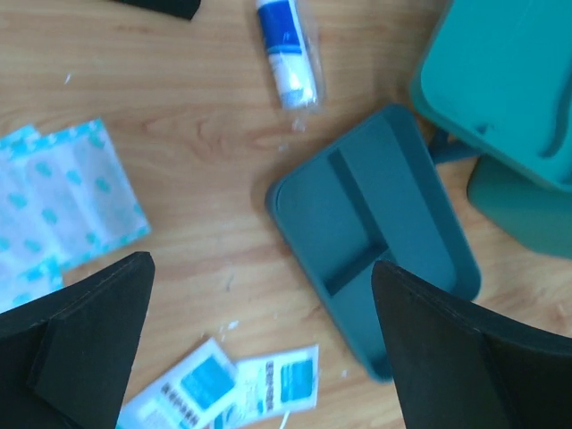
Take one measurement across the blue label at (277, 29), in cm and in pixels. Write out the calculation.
True size ≈ 2.6 cm
Endpoints: (262, 34), (296, 25)
Apparent size = √((296 − 262)² + (34 − 25)²) = 35 px
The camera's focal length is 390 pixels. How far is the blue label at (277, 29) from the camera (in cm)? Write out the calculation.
Depth = focal length × true size ÷ apparent size = 390 × 2.6 ÷ 35 = 29.0 cm
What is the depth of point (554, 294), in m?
0.48
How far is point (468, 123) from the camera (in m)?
0.28
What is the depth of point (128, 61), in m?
0.27
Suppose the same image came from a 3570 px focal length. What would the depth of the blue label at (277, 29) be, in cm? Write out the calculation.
Depth = focal length × true size ÷ apparent size = 3570 × 2.6 ÷ 35 = 265.2 cm
